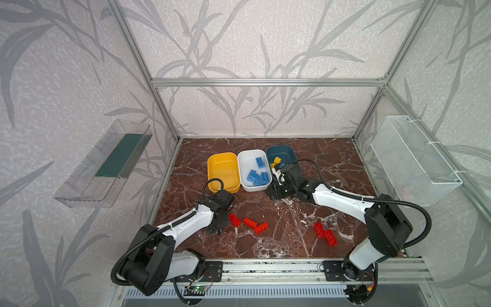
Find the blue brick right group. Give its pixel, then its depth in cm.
(259, 161), 107.4 cm
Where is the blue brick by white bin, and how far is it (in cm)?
(265, 175), 100.9 cm
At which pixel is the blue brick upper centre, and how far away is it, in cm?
(256, 182), 100.4 cm
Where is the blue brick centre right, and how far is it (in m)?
(253, 175), 0.992 m
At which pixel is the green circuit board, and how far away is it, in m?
(200, 288), 0.716 m
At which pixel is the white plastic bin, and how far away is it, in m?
(247, 161), 1.094 m
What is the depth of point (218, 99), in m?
1.061
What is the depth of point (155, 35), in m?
0.810
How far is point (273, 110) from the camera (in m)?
1.123
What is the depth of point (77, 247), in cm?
59.7
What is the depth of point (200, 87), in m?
1.005
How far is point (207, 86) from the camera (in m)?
1.004
